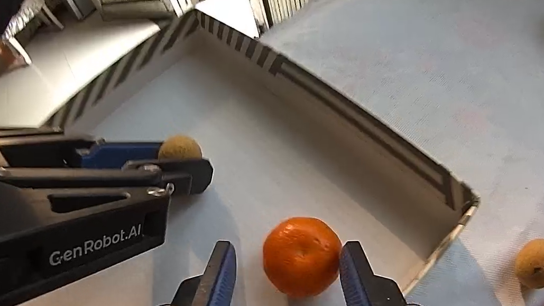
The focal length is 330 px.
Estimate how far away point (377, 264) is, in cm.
14.2
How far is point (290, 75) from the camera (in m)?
0.17
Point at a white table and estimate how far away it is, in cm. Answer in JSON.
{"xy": [465, 58], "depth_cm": 19.7}
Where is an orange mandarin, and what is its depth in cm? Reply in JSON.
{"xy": [302, 264], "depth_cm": 12.2}
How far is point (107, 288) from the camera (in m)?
0.16
